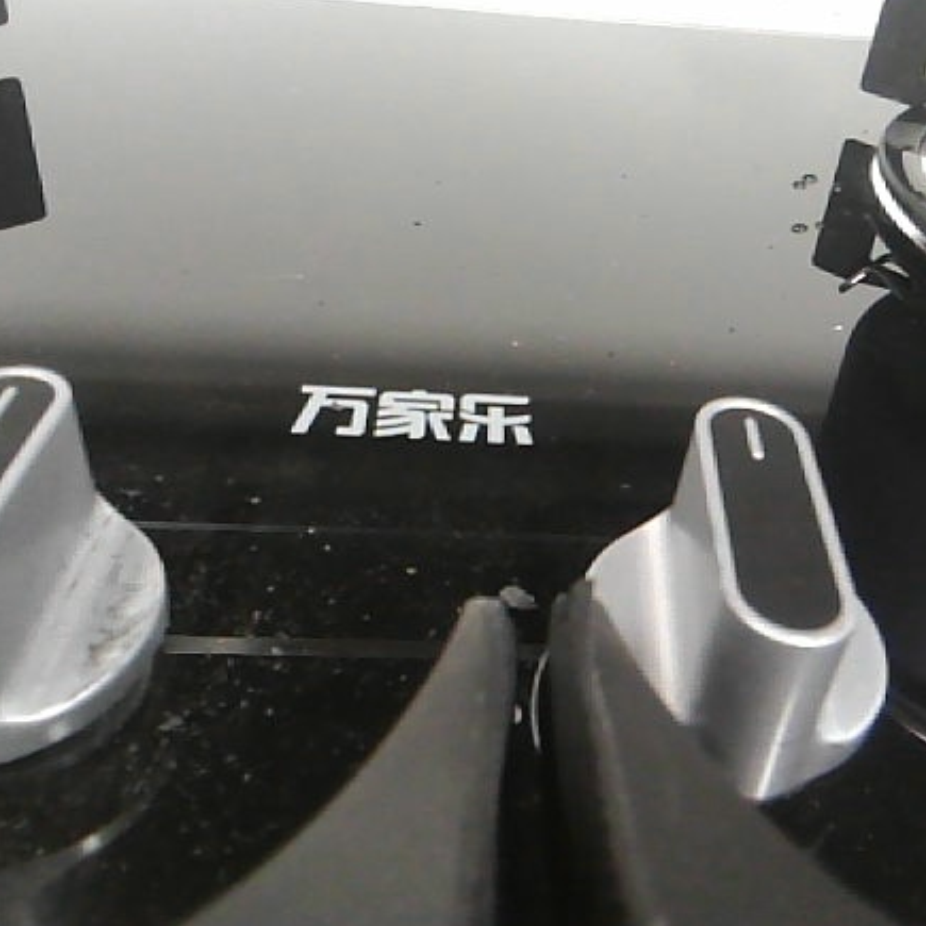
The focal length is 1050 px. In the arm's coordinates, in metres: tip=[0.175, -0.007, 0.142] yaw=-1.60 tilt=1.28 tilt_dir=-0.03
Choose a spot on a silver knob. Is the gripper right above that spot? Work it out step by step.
Silver knob: pixel (758, 592)
Going straight down, the gripper lands at: (531, 675)
Offset right in the picture ≈ 0.026 m
Offset up in the picture ≈ 0.009 m
Picture right, in the arm's axes = (cos(yaw), sin(yaw)) = (cos(-1.60), sin(-1.60)) = (-0.029, -1.000)
Picture up, in the arm's axes = (-sin(yaw), cos(yaw)) = (1.000, -0.029)
Move = offset right × picture right + offset up × picture up = 0.026 × (-0.029, -1.000) + 0.009 × (1.000, -0.029) = (0.008, -0.026) m
Goal = tip + move = (0.175, -0.007) + (0.008, -0.026) = (0.183, -0.033) m
Length of the move = √(0.008² + (-0.026)²) = 0.027 m
Lined up (within 0.02 m)? 0.027 ≥ 0.02, so no
